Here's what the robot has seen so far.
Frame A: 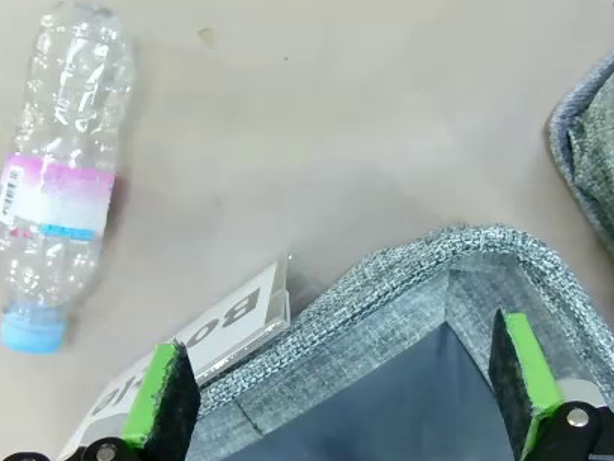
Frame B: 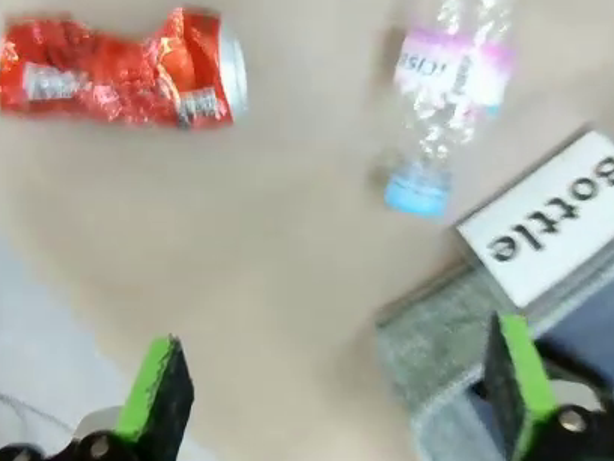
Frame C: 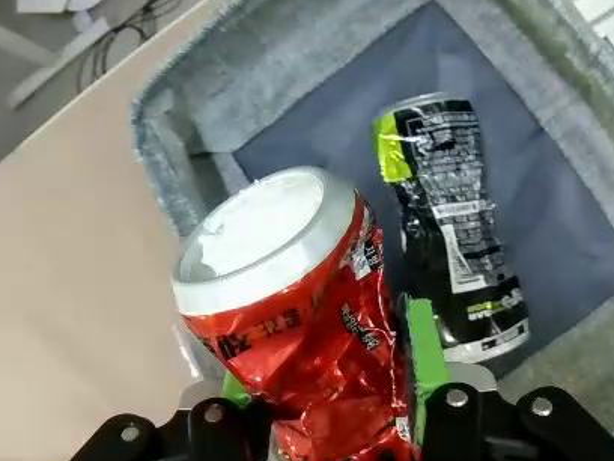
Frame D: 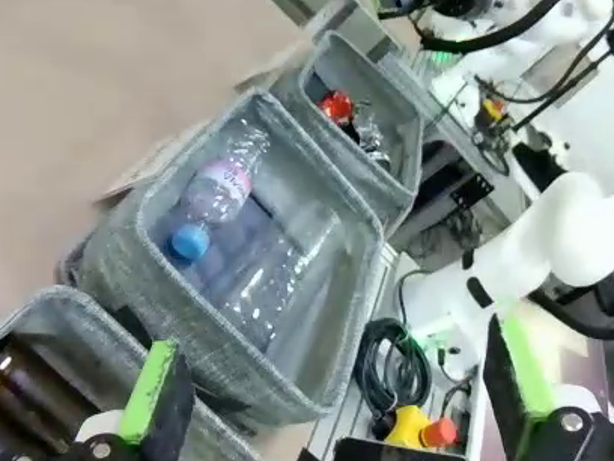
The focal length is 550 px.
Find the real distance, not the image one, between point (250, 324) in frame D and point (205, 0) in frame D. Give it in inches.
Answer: ~20.5 inches
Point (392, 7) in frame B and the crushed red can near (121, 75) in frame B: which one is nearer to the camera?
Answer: the crushed red can near (121, 75) in frame B
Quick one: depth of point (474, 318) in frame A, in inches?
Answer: ~9.0 inches
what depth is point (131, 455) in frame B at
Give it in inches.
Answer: ~3.7 inches
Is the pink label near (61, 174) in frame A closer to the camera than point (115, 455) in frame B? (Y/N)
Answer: N
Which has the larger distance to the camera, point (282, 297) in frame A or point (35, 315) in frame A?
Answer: point (35, 315) in frame A
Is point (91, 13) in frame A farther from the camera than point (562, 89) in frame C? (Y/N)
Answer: N
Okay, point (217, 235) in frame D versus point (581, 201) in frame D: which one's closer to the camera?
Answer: point (217, 235) in frame D
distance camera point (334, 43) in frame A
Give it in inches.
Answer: ~10.0 inches
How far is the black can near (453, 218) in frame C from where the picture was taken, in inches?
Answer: ~10.3 inches
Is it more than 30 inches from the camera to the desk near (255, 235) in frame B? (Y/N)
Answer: N
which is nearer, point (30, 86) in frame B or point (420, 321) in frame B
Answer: point (30, 86) in frame B
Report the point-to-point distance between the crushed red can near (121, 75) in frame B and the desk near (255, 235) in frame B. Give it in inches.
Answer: ~4.9 inches
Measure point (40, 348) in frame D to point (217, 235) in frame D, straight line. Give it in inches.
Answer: ~9.2 inches
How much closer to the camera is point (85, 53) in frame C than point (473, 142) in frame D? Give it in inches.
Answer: 16.4 inches
